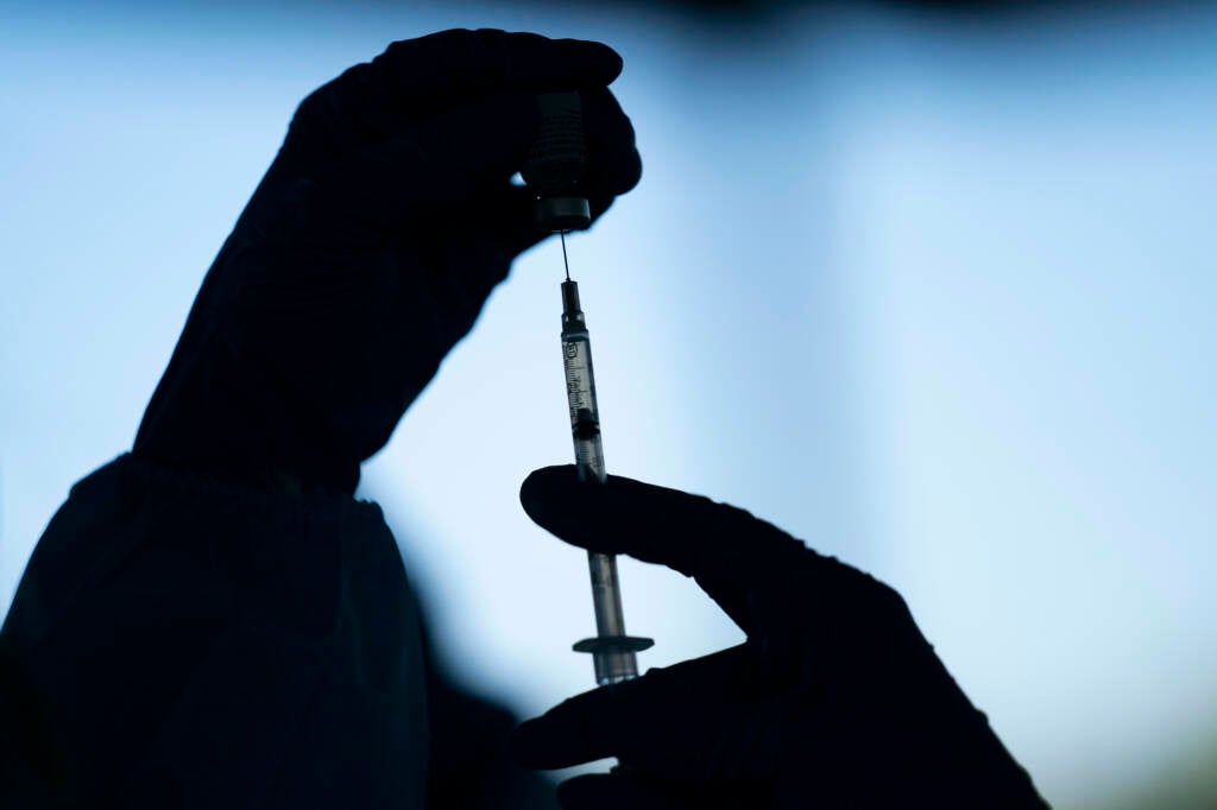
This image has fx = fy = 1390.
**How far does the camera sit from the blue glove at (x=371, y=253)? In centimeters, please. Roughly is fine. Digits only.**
34

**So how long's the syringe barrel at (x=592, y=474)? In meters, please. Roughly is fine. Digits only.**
0.09

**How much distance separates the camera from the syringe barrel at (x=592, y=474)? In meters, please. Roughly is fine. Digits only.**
0.30

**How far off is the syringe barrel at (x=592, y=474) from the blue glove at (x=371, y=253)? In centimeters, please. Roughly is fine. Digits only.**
8

